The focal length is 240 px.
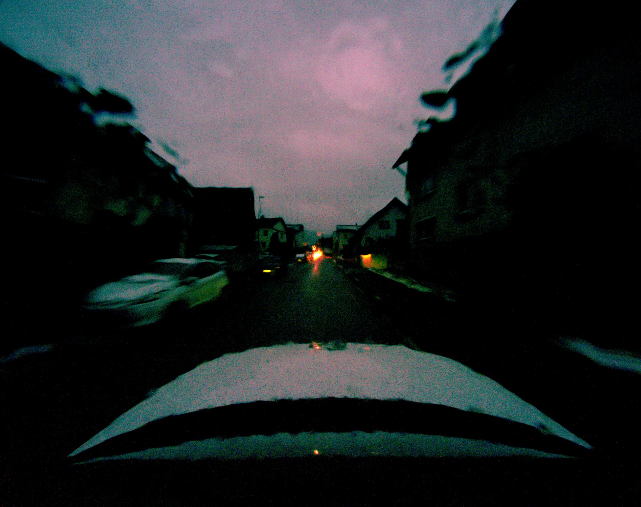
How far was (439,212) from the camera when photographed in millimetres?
11953

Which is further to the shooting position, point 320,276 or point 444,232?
point 320,276

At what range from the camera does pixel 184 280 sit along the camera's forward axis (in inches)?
222

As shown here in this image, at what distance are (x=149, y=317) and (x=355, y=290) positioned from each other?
695 cm

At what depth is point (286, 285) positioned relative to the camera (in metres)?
11.7

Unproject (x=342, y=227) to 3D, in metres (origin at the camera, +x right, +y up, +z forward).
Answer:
(5.02, 6.96, 69.22)

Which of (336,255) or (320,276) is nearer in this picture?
(320,276)

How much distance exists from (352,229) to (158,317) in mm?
65410

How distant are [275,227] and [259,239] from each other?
408cm

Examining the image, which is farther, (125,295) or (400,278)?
(400,278)

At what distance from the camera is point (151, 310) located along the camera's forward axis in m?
4.69

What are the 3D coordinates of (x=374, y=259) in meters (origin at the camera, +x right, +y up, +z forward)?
(4.23, -0.64, 20.56)

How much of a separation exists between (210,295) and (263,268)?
30.1 feet

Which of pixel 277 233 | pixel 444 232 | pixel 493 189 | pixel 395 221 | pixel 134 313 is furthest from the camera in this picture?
pixel 277 233

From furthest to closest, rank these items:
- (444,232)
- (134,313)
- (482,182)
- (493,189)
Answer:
(444,232) > (482,182) > (493,189) > (134,313)

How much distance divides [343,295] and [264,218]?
156ft

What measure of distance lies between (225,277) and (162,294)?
2806mm

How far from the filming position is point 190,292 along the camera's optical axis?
5737mm

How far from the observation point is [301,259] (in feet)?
129

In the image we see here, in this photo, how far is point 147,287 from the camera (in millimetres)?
4862

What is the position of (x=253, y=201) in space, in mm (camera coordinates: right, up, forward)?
(-7470, 5238, 25129)

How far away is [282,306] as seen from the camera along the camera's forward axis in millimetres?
6931

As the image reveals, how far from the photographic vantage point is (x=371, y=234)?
3765 centimetres
